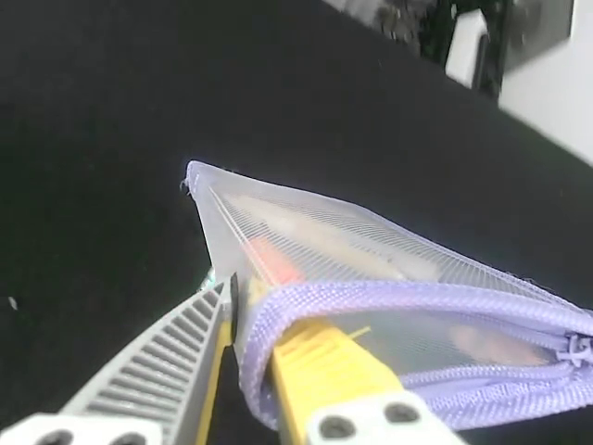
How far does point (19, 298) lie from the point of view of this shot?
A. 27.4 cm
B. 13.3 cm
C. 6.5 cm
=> A
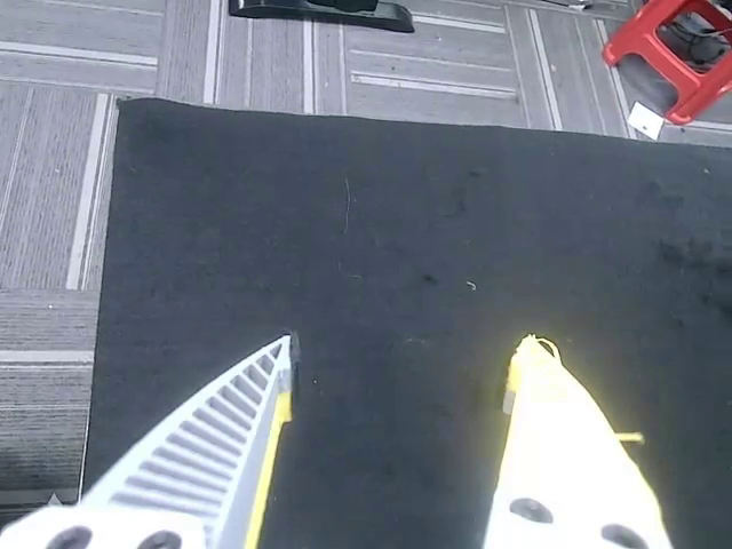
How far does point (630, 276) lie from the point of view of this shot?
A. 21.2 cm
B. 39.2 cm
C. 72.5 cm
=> B
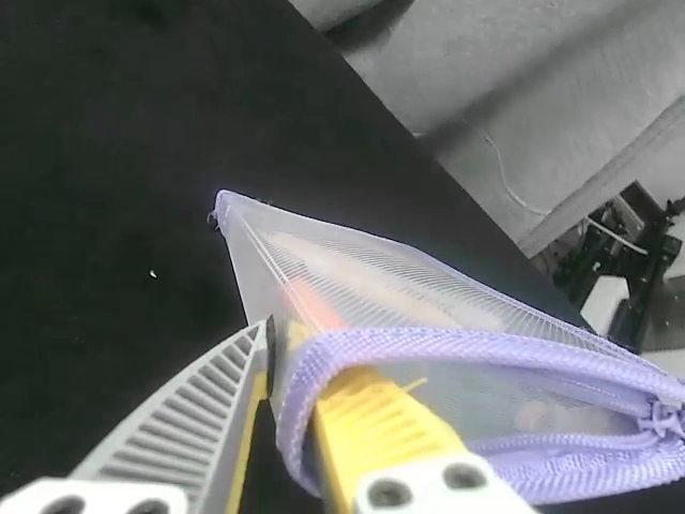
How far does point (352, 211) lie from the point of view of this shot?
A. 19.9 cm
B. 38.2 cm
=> B
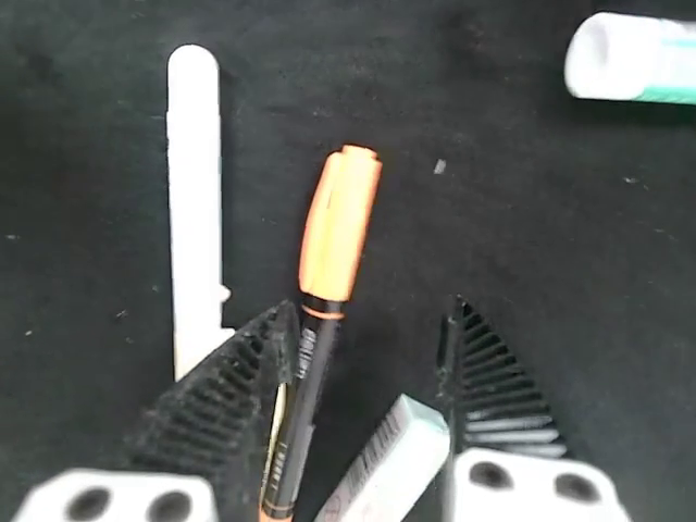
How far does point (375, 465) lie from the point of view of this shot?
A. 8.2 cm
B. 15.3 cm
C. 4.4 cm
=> B
